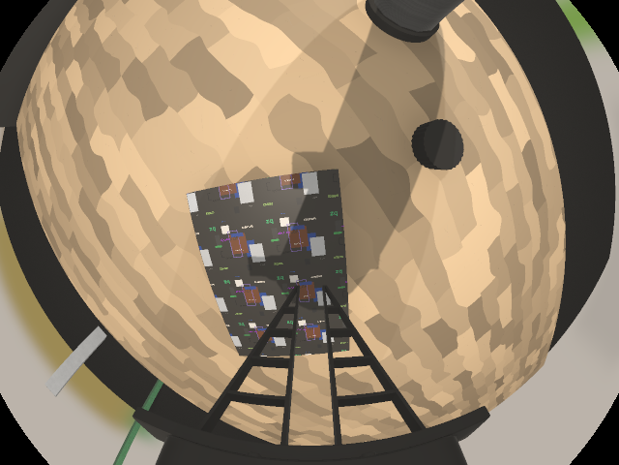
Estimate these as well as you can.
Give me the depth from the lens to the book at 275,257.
21.9 centimetres

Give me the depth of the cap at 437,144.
17.3 centimetres

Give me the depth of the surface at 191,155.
20.3 centimetres

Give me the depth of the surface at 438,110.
18.6 centimetres

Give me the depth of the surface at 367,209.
22.1 centimetres

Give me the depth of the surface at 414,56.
16.7 centimetres

